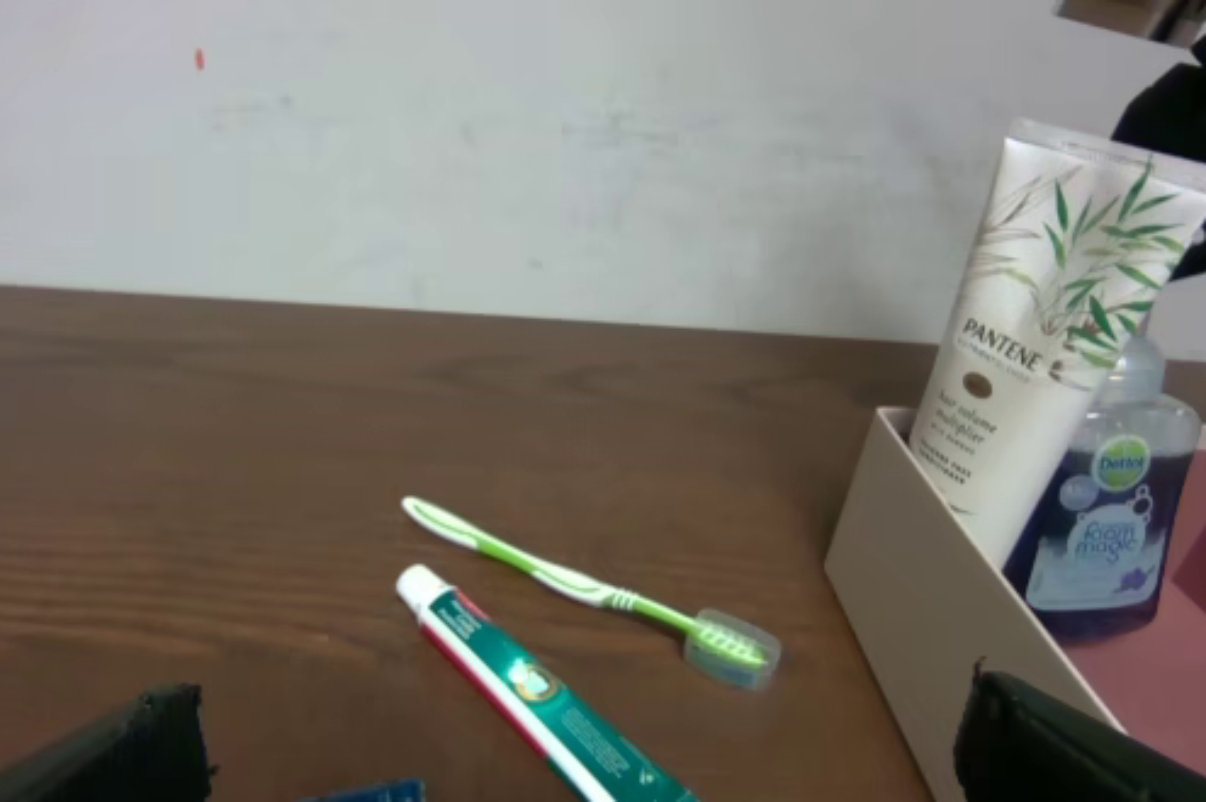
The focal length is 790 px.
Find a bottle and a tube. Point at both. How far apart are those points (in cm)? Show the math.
Bottle: pixel (1088, 560), depth ≈ 31.4 cm
Tube: pixel (1100, 205), depth ≈ 24.7 cm
Offset in the image plane ≈ 12.9 cm
Depth offset = 31.4 − 24.7 = 6.7 cm
Total distance = √(offset in the image plane² + depth offset²) = √(12.9² + 6.7²) = 14.5 cm
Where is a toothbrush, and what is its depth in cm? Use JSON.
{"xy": [720, 642], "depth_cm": 32.0}
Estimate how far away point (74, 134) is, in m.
0.530
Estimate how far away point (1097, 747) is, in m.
0.068
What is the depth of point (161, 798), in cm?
8.5
